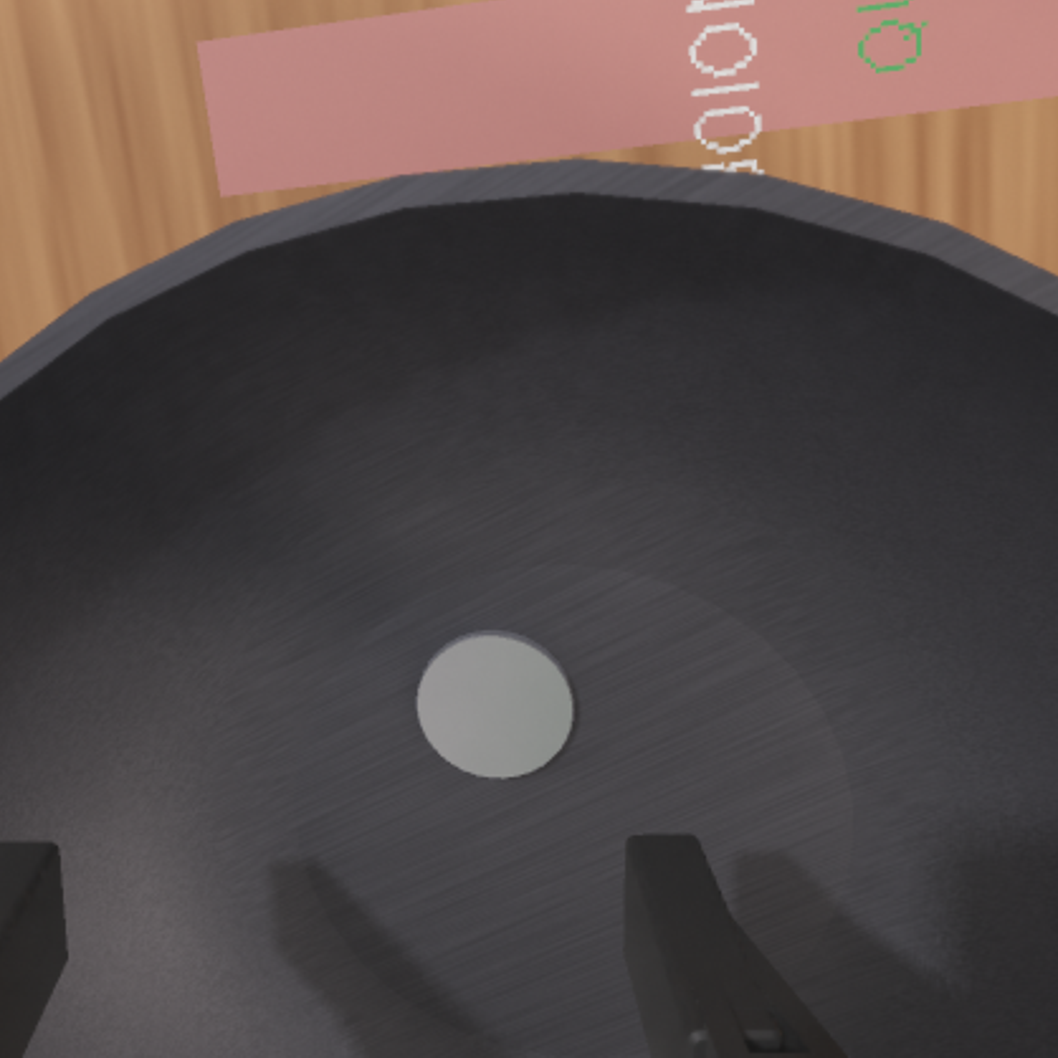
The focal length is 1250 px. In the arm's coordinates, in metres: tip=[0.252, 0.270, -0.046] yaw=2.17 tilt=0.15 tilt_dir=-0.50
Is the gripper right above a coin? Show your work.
Coin: pixel (494, 704)
Spot straight below the gripper: (398, 725)
Gap right in the image: about 0.013 m
Gap up in the image: about 0.005 m
Image right, in the arm's axes = (cos(yaw), sin(yaw)) = (cos(2.17), sin(2.17)) = (-0.564, 0.826)
Image up, in the arm's axes = (-sin(yaw), cos(yaw)) = (-0.826, -0.564)
Move = gap right * image right + gap up * image up = 0.013 * (-0.564, 0.826) + 0.005 * (-0.826, -0.564) = (-0.011, 0.008) m
New position = tip + move = (0.252, 0.270) + (-0.011, 0.008) = (0.241, 0.278) m
Distance to move = sqrt((-0.011)^2 + 0.008^2) = 0.014 m
Lined up (within 0.02 m)? 0.014 < 0.02, so yes
